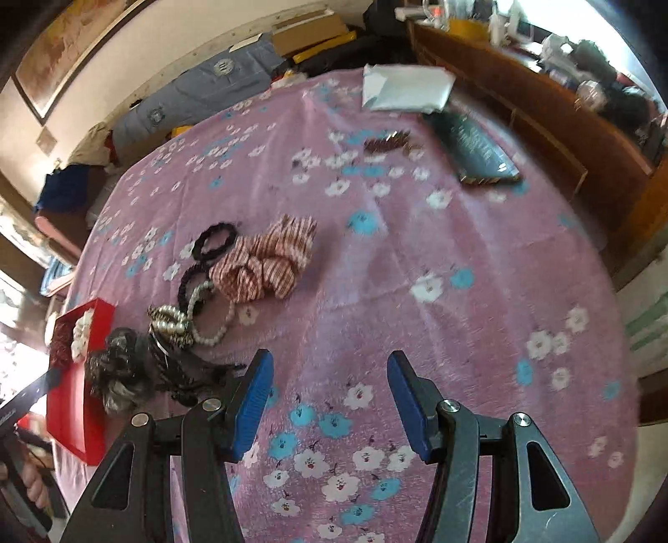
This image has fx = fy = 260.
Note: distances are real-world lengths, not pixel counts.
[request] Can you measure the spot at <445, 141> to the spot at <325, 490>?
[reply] 36.7 cm
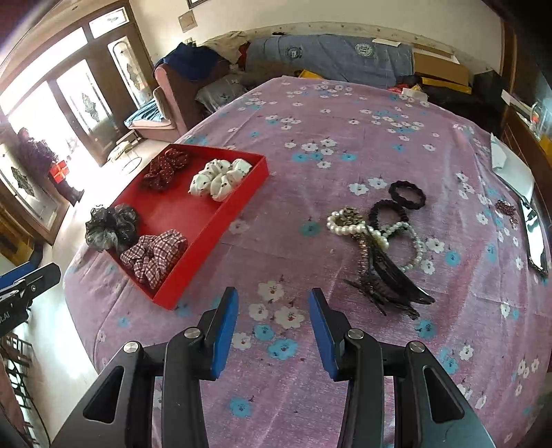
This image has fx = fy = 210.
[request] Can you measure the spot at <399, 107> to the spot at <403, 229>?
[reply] 40.3 cm
